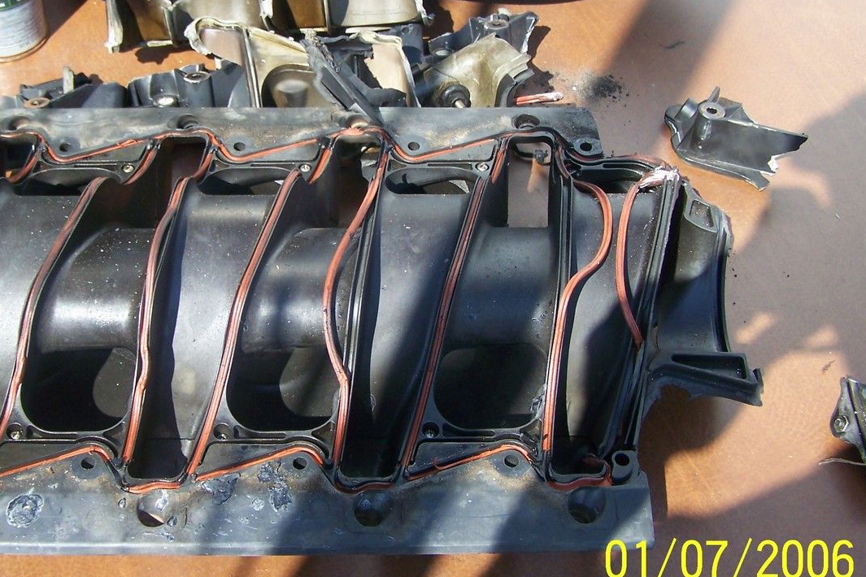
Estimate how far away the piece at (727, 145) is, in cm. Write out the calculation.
Edges: (664, 111), (775, 170)
Real span ≈ 9.3 cm
Apparent span = √((775 - 664)² + (170 - 111)²) = 126 px
Focal length ≈ 1370 px
Depth = focal length × real span / apparent span = 1370 × 9.3 / 126 = 101.1 cm
